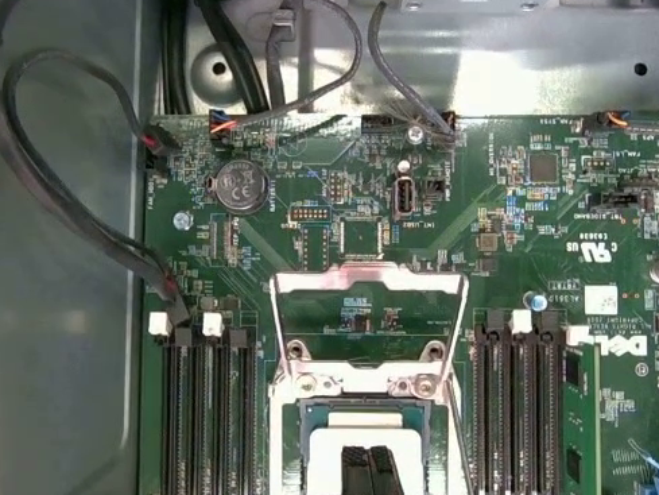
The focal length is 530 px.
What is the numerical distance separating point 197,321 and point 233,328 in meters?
0.02

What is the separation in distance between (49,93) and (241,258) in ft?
0.30

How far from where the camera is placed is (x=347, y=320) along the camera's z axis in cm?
21.4

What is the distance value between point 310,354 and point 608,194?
0.13 meters

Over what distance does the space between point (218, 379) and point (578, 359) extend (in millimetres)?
135

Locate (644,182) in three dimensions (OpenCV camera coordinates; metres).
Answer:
(0.126, -0.026, 0.208)

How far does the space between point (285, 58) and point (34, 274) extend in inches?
5.53

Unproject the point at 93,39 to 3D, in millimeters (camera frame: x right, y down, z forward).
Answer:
(-81, -71, 182)

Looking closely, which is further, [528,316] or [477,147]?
[477,147]

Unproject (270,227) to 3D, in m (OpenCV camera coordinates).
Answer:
(-0.024, -0.008, 0.217)

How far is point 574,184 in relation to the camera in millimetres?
212

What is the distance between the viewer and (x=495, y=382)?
0.681 ft

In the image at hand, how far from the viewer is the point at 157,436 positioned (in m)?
0.21

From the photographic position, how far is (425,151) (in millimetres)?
216

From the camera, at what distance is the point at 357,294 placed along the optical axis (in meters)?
0.21

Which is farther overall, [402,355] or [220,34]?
[220,34]

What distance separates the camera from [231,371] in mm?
213

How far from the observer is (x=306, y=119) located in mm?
219

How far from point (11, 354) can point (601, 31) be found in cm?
25.2

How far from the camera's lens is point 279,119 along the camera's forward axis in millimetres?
219

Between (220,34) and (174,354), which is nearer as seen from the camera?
(174,354)
